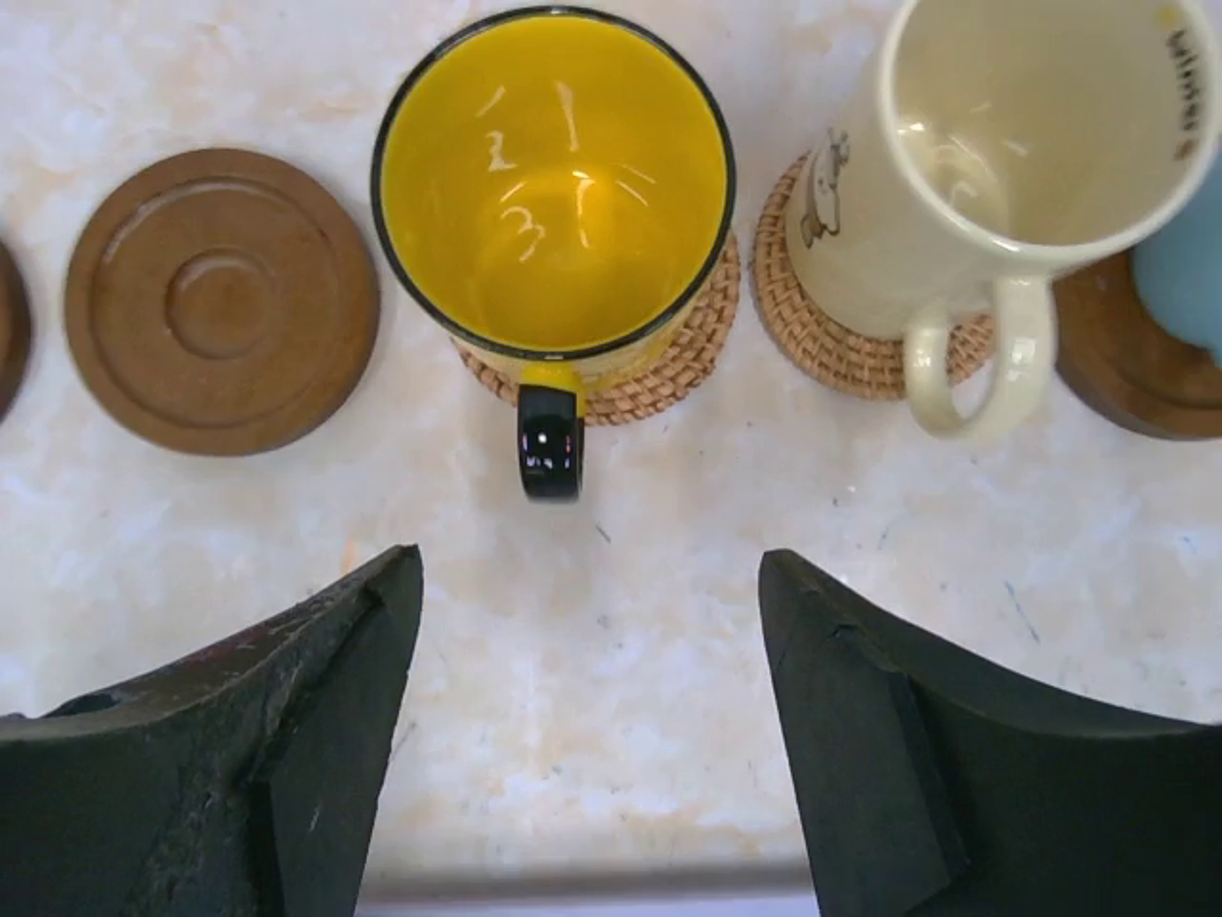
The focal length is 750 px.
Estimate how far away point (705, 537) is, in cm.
26.8
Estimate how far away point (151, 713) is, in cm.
6.9
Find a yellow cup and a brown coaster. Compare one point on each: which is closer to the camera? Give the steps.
Yellow cup: pixel (554, 157), depth ≈ 23.0 cm
Brown coaster: pixel (222, 291), depth ≈ 26.5 cm
Comparison: 23.0 < 26.5
Closer: yellow cup
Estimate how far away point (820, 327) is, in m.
0.266
